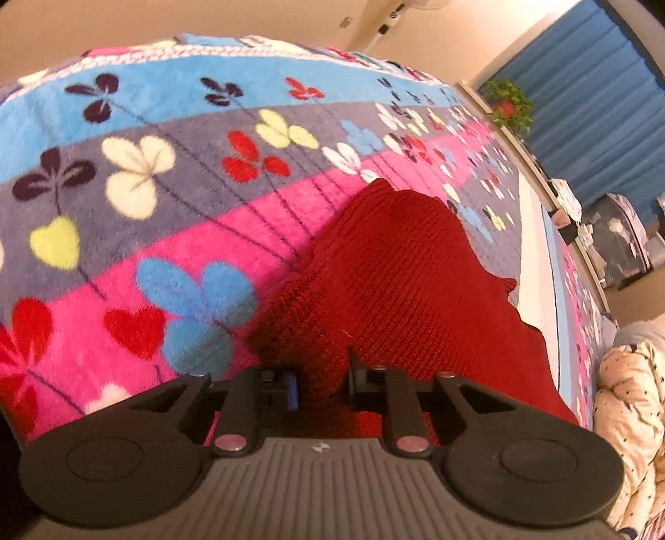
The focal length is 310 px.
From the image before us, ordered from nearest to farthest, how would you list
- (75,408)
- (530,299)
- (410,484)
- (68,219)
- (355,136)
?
(410,484), (75,408), (68,219), (355,136), (530,299)

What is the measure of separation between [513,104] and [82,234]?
2.32m

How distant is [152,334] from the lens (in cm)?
14.3

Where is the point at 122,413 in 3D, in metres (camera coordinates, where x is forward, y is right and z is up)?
(0.061, -0.051, -0.034)

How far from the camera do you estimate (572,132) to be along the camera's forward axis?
1680 mm

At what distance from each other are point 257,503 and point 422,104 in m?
0.84

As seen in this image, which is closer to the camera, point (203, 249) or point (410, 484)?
point (410, 484)

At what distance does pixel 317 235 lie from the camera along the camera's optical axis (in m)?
0.23

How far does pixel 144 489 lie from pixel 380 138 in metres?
0.45

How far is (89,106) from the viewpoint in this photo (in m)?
0.17

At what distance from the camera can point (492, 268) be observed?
43.5 centimetres

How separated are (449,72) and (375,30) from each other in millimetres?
547

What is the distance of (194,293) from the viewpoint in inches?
6.56

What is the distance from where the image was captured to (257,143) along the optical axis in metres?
0.25

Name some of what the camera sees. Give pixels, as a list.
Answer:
- red knitted garment (399,266)

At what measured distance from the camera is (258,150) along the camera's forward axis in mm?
248

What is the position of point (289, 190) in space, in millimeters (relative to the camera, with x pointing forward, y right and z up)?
(248, -27, 70)

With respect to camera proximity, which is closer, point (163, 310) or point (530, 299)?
point (163, 310)
